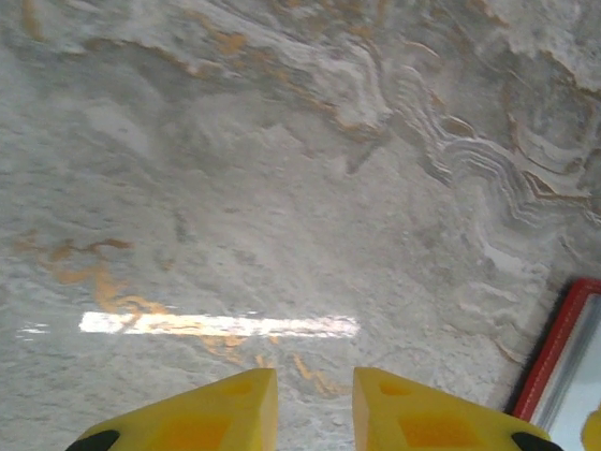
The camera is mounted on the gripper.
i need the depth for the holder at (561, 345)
About 19.8 cm.
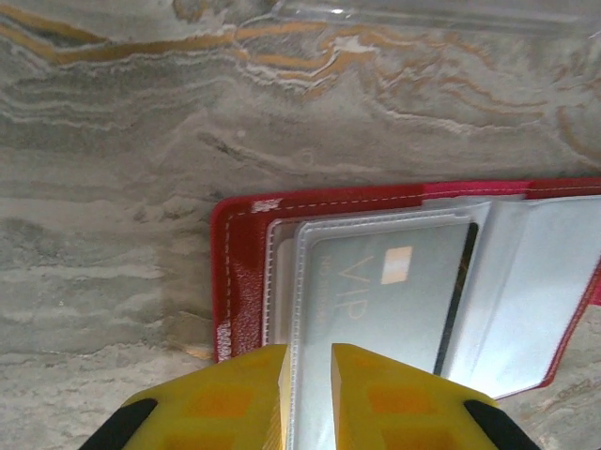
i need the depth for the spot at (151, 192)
About 7.9 cm.
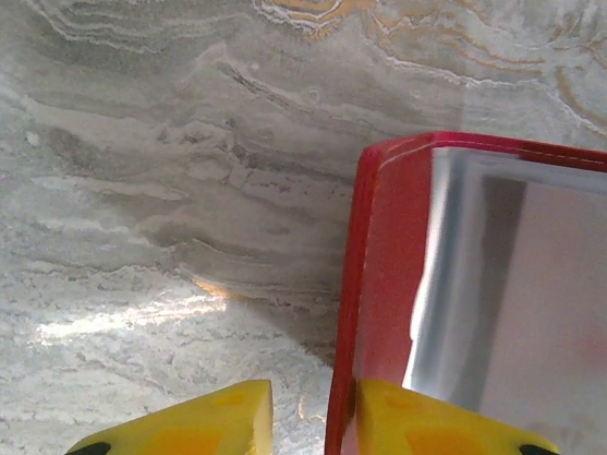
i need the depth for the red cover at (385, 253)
About 11.3 cm.
